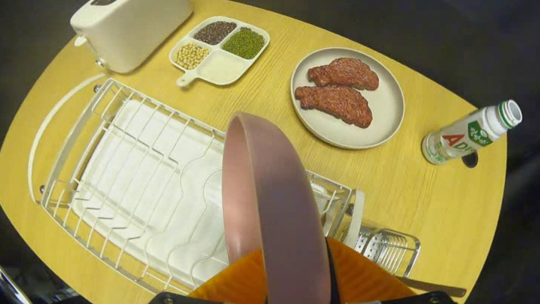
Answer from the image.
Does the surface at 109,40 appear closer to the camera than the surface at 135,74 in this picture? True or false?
True.
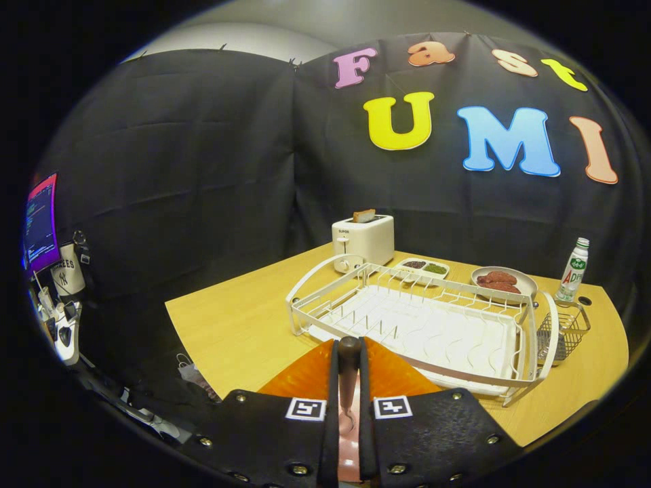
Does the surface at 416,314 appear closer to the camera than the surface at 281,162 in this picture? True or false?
True.
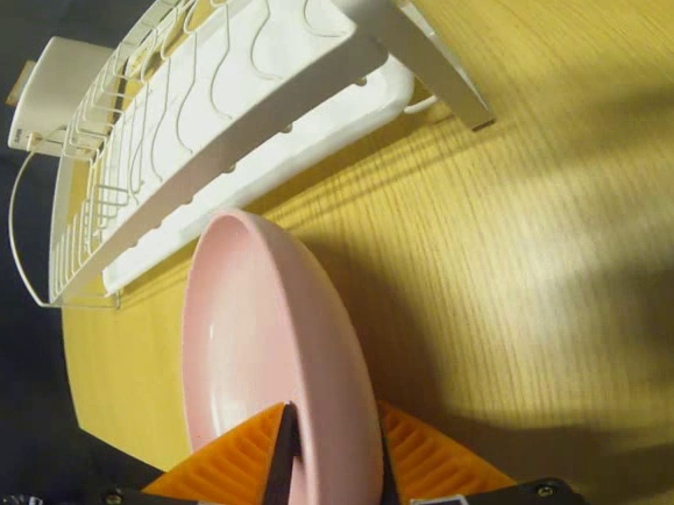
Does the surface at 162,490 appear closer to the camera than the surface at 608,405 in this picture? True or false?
True.
